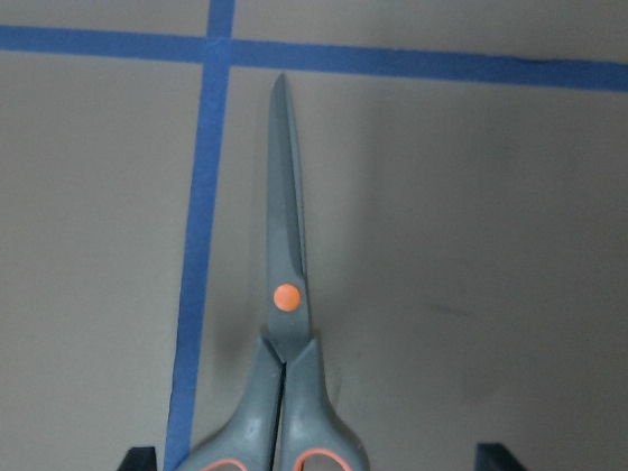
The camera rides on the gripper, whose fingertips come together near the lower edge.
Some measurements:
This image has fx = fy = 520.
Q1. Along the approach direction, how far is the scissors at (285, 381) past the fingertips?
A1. 3.7cm

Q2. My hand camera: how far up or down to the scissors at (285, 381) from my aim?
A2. Up: 1.2cm

